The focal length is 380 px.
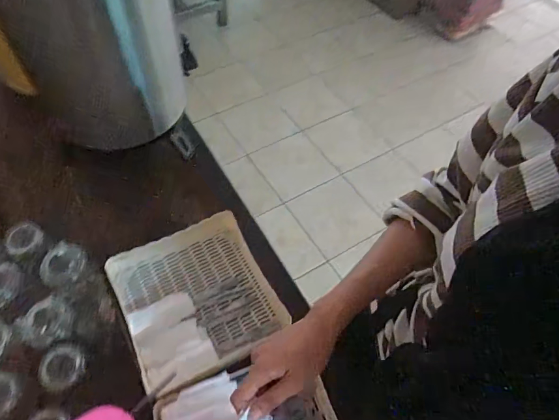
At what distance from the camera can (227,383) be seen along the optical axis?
47.8cm

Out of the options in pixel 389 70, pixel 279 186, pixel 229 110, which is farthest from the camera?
pixel 389 70

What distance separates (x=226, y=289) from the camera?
596 mm

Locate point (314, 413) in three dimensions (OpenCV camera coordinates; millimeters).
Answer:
(47, 277, 525)

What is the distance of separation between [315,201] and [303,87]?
54.8 centimetres

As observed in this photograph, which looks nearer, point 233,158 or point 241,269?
point 241,269

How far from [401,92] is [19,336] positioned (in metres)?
1.941

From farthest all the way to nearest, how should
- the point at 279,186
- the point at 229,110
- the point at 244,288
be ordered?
the point at 229,110 > the point at 279,186 > the point at 244,288

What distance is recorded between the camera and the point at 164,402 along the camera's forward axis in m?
0.454

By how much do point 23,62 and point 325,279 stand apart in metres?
1.109

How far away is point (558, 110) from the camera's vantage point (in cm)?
24.6

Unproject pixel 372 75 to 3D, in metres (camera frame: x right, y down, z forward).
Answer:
(0.457, -0.668, 1.942)

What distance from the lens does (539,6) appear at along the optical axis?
7.271 ft

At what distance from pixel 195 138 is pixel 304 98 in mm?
1059

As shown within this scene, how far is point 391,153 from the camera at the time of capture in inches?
67.49

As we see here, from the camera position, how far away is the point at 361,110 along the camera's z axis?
72.81 inches

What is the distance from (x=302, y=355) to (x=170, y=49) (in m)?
0.590

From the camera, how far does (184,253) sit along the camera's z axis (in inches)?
24.14

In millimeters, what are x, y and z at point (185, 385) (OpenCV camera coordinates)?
(-122, 227, 480)

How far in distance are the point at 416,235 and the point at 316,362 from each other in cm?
16.5

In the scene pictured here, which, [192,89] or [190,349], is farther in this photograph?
[192,89]

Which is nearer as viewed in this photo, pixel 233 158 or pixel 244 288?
pixel 244 288

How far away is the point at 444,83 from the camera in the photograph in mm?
2063
